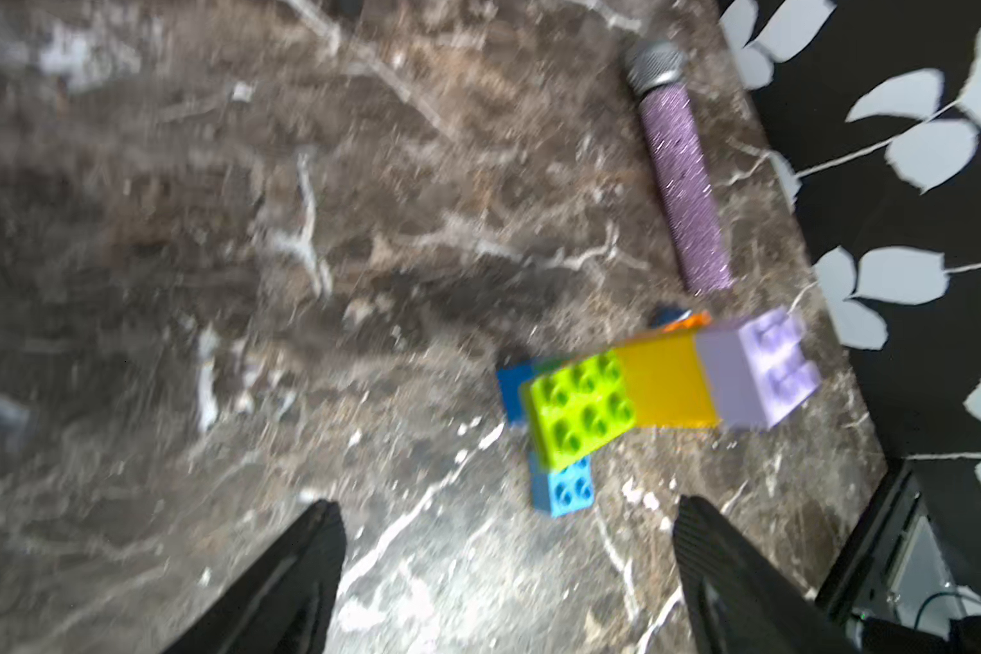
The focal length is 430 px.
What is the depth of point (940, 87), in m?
0.525
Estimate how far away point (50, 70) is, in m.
0.183
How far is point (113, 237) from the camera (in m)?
0.181
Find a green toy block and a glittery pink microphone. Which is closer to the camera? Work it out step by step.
Green toy block: pixel (624, 393), depth ≈ 18.3 cm
Glittery pink microphone: pixel (681, 178), depth ≈ 39.5 cm
Compare the depths: 18.3 < 39.5
Closer: green toy block
